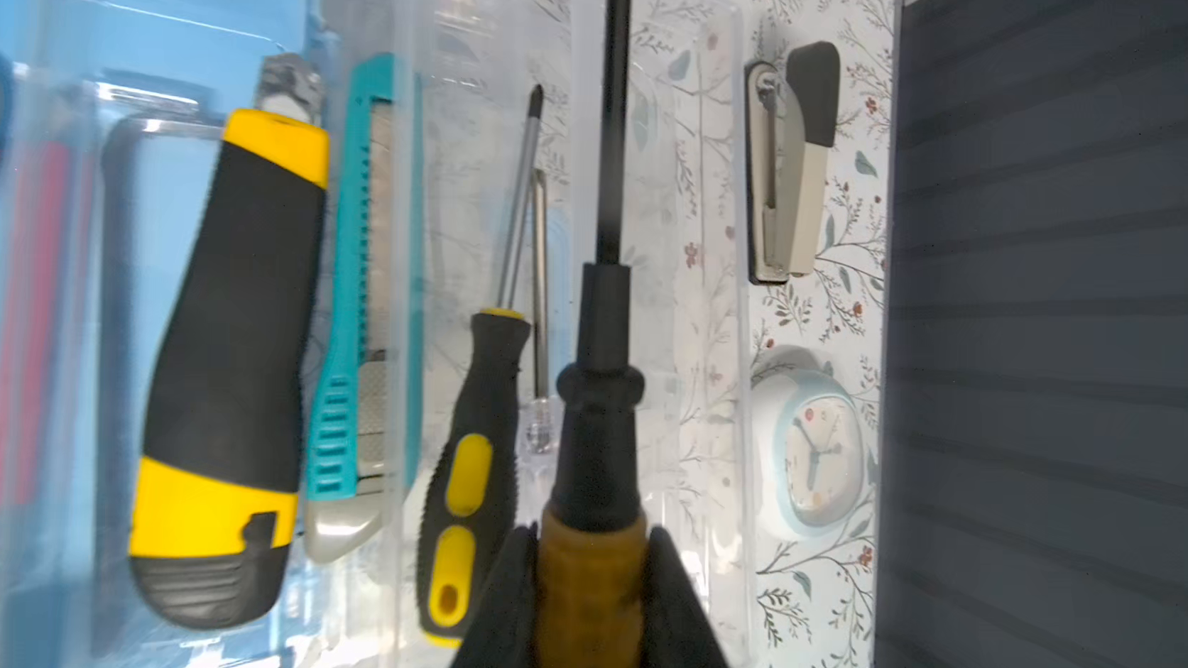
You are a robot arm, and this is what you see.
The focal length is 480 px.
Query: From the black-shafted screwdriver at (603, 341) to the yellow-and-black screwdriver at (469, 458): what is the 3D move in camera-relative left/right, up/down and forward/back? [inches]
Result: left: 1.4 inches, down: 1.4 inches and forward: 1.9 inches
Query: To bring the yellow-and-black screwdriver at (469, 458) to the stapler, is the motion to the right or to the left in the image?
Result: right
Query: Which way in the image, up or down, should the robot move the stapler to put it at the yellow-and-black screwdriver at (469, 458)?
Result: down
